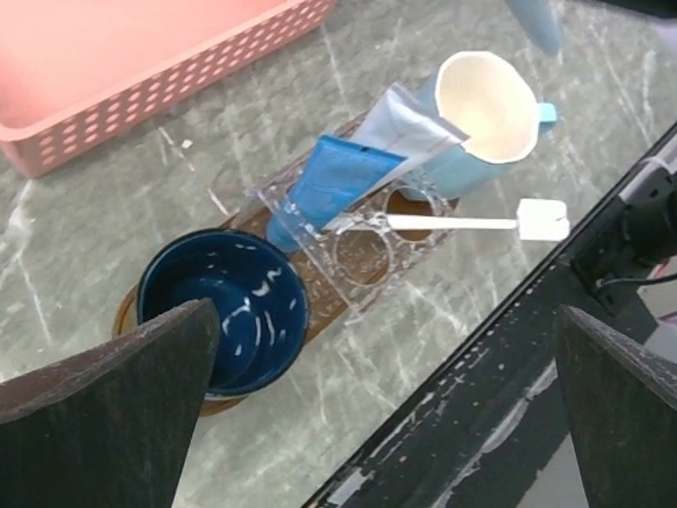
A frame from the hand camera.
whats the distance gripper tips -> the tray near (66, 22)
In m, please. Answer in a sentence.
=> Right now, the tray near (66, 22) is 0.400 m from the gripper tips.
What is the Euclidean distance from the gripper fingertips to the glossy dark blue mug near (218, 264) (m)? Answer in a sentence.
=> The Euclidean distance from the gripper fingertips to the glossy dark blue mug near (218, 264) is 0.228 m.
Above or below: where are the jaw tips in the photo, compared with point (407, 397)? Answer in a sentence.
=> The jaw tips appear above point (407, 397) in the photo.
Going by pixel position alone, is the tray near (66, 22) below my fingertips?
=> No.
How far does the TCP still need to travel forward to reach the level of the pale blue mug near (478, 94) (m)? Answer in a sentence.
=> Along where the gripper points, the separation between its tips and the pale blue mug near (478, 94) is 0.256 m.
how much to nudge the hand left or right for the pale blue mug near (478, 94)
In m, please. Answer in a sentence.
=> In the left-right direction, the pale blue mug near (478, 94) is displaced from the claw by 0.053 m to the right.
